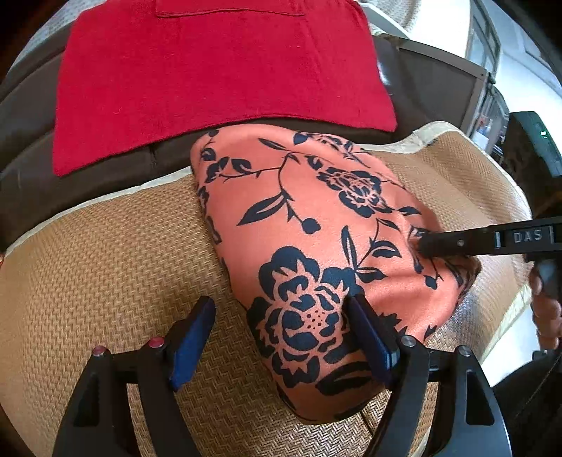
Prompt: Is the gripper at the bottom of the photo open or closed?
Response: The gripper at the bottom is open, with its two blue-padded fingers spread apart.

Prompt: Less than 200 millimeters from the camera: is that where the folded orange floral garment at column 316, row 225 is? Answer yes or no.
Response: Yes.

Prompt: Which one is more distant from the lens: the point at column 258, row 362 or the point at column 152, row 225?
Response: point at column 152, row 225

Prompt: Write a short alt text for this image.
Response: Robot grippers work on a piece of floral fabric lying on a woven surface.

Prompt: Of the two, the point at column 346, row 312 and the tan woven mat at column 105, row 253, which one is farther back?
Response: tan woven mat at column 105, row 253

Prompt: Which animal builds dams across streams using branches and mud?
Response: The beaver

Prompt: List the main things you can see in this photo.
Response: Patterned cloth, red fabric, woven surface, dark cushioned surface, robot grippers

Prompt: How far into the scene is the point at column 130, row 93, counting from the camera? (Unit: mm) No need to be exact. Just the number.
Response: 260

